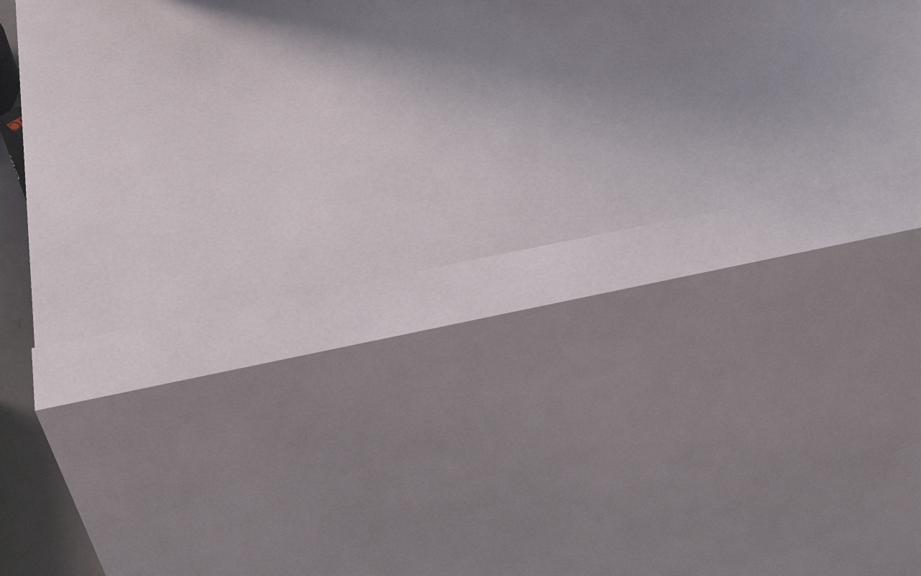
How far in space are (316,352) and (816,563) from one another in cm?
18.6

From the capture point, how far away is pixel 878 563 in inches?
15.45

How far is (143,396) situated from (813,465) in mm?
171

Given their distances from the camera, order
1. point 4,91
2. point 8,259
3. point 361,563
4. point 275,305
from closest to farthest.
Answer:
point 275,305 < point 361,563 < point 8,259 < point 4,91

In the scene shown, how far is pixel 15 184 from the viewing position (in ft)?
2.322

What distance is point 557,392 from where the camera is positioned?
292mm

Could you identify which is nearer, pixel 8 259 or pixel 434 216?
pixel 434 216

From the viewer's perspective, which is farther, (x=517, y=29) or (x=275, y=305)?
(x=517, y=29)

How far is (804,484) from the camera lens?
0.348 metres

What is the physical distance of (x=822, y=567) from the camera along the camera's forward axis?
1.265 feet

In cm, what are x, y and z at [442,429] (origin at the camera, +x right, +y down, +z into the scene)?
(-0.4, 3.0, 29.1)

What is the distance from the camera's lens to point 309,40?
1.071ft

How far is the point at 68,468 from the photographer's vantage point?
0.886 ft

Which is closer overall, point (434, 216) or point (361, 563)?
point (434, 216)

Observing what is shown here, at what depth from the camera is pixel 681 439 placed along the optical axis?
31.8cm

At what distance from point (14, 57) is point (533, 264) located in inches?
22.90

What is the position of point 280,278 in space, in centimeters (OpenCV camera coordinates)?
(-3.6, -0.2, 27.6)

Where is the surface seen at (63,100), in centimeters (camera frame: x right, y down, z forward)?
(-9.1, -4.3, 31.4)

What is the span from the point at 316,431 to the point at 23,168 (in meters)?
0.379

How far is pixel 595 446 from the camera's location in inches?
12.24

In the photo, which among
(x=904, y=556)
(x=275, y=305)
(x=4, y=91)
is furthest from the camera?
(x=4, y=91)

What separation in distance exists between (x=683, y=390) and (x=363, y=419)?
0.238ft

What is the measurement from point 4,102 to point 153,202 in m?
0.484
